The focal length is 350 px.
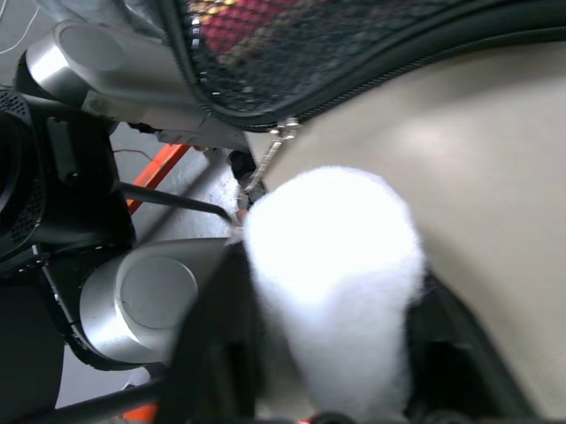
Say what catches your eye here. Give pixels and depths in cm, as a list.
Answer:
- white fluffy tuft (331, 256): 6.5 cm

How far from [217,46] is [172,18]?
2.5 cm

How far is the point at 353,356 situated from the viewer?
64 millimetres

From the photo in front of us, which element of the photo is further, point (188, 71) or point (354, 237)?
point (188, 71)

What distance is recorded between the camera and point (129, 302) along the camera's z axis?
248mm

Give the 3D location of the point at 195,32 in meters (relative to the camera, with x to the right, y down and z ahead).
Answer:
(-0.034, -0.073, 0.137)

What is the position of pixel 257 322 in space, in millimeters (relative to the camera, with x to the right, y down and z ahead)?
(-4, 21, 68)

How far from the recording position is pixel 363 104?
4.74 inches

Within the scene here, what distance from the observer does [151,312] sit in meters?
0.253

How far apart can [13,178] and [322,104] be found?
22.2 cm

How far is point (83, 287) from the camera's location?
263 mm

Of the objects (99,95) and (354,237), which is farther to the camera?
(99,95)

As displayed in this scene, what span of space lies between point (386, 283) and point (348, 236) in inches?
0.44

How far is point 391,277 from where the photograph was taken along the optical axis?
6.4cm

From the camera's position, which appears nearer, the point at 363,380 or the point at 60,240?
the point at 363,380

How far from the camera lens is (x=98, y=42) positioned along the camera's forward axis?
1.020ft

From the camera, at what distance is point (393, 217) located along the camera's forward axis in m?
0.069

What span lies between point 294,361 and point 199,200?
0.932 metres
